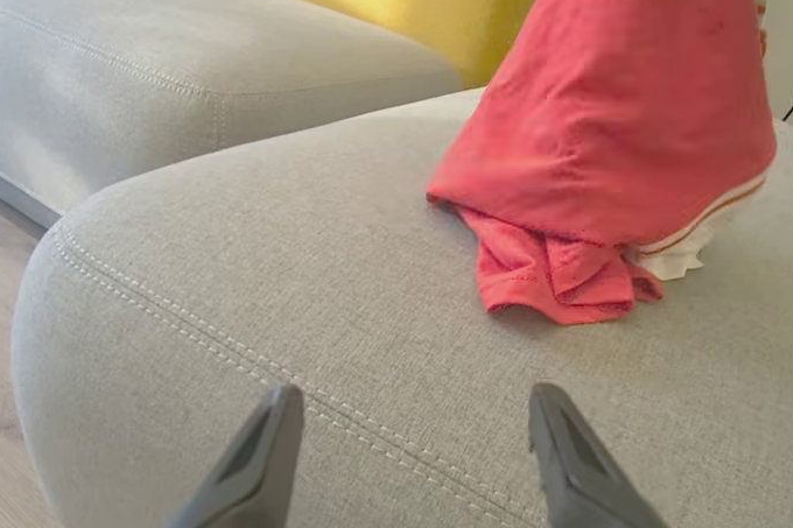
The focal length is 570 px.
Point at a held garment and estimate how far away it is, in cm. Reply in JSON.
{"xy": [620, 131], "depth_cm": 26.6}
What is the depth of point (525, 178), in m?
0.283
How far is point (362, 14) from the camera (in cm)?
102.9
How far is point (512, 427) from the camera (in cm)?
23.7
